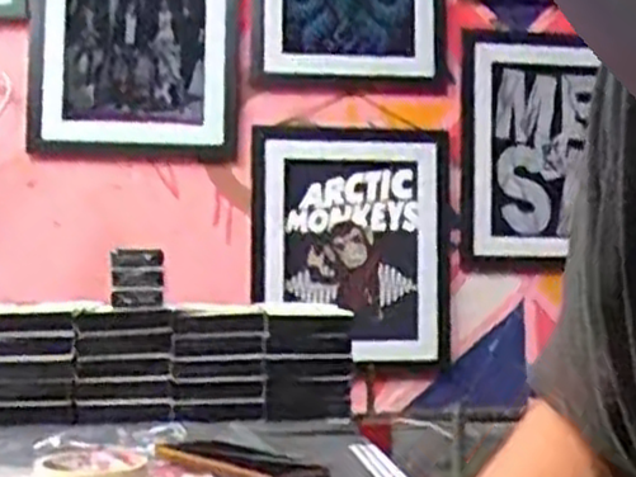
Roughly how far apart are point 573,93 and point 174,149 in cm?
91.5

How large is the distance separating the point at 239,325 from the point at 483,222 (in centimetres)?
93.3

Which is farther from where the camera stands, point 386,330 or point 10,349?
point 386,330

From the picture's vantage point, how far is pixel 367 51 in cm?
199.1

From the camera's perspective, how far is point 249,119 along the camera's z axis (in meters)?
1.93

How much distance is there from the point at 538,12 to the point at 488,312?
0.70m

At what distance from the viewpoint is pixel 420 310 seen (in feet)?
6.62

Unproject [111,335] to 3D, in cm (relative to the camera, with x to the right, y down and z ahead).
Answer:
(-27.0, 12.7, 120.1)

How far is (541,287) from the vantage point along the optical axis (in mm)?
2021

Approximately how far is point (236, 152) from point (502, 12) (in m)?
0.69

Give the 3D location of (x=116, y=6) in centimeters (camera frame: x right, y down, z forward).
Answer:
(-42.6, -49.0, 194.0)

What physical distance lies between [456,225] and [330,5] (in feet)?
1.84

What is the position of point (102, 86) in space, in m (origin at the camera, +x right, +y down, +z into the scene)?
(-0.457, -0.322, 1.949)

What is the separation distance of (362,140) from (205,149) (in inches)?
13.57

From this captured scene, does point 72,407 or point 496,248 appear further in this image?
point 496,248

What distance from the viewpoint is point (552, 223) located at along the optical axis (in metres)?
2.04

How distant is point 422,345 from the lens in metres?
2.01

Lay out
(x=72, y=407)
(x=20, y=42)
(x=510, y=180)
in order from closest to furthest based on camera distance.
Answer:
(x=72, y=407), (x=20, y=42), (x=510, y=180)

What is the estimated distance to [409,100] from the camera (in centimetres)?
199.6

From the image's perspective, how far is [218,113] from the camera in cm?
193.1

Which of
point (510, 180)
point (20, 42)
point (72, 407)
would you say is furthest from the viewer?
point (510, 180)

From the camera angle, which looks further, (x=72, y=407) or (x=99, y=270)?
(x=99, y=270)

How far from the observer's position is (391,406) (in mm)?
1983
